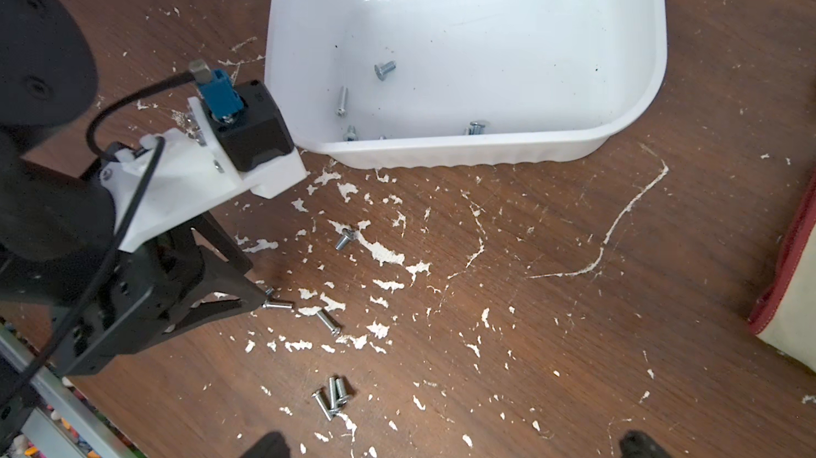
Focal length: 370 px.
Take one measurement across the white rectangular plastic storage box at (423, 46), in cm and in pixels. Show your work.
Physical size ≈ 24.1 cm
Edges: (267, 46), (666, 46)
Apparent size = 666 − 267 = 399 px
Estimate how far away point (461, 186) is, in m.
0.279
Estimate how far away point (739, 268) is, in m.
0.244
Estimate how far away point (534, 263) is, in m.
0.263
